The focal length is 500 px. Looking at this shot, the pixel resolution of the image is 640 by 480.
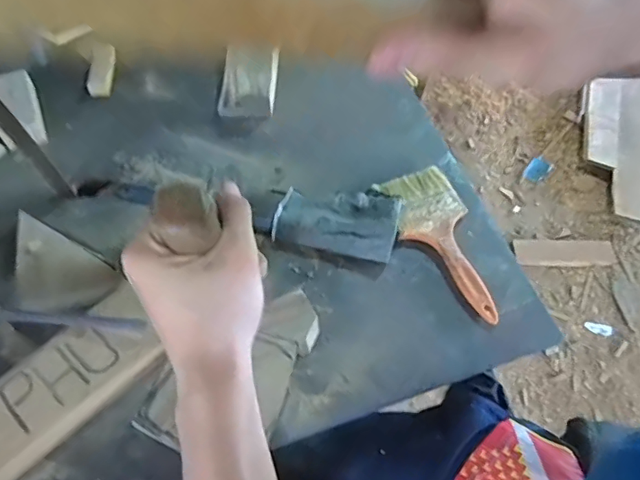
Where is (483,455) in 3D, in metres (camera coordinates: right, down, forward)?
(0.145, 0.191, 0.444)

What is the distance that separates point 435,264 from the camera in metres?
0.536

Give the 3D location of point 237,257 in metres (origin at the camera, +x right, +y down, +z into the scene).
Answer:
(-0.048, 0.010, 0.293)

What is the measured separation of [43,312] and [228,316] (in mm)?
252

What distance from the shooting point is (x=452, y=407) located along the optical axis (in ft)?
1.613

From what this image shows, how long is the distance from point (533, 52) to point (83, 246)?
0.461 m

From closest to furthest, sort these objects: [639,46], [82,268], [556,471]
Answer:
[639,46] → [556,471] → [82,268]

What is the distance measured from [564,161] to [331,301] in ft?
4.490

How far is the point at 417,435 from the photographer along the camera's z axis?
0.474 meters

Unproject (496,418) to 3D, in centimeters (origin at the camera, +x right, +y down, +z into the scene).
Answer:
(17.1, 17.4, 48.8)

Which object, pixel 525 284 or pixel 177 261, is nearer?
pixel 177 261

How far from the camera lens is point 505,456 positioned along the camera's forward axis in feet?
1.434

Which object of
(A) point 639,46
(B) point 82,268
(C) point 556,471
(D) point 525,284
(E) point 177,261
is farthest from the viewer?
(D) point 525,284

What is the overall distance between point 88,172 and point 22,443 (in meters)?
0.295

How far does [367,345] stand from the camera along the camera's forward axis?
1.601ft

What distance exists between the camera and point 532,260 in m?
1.448

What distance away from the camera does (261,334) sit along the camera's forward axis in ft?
1.504

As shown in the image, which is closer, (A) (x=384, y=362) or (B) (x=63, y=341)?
(B) (x=63, y=341)

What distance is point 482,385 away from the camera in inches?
19.87

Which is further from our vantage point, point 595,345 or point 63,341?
point 595,345

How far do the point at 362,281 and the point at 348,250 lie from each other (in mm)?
36

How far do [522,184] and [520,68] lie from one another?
1503 mm

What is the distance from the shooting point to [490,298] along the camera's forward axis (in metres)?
0.506
